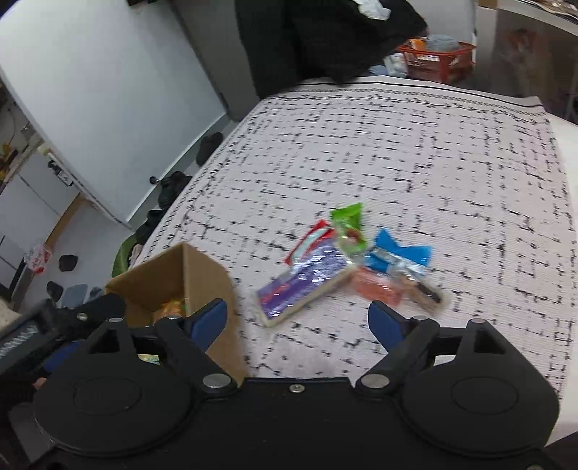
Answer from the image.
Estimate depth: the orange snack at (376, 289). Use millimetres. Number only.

257

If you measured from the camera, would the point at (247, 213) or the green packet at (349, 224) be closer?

green packet at (349, 224)

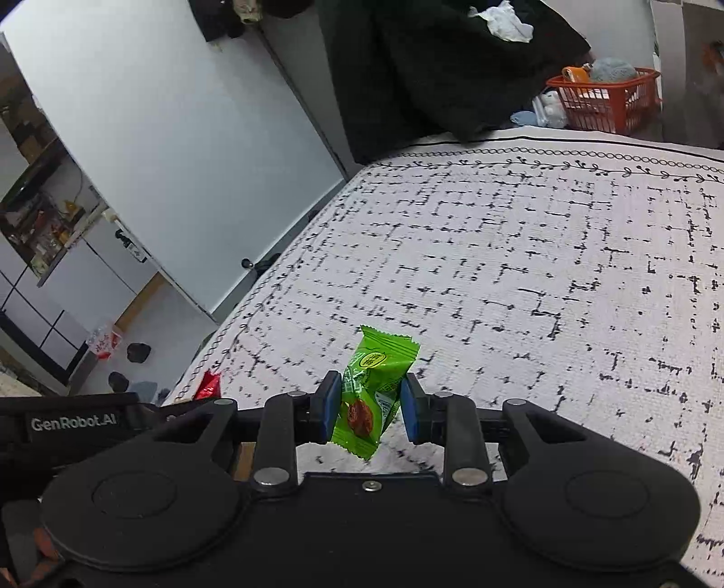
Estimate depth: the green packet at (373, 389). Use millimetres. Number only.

141

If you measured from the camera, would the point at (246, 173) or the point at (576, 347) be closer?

point at (576, 347)

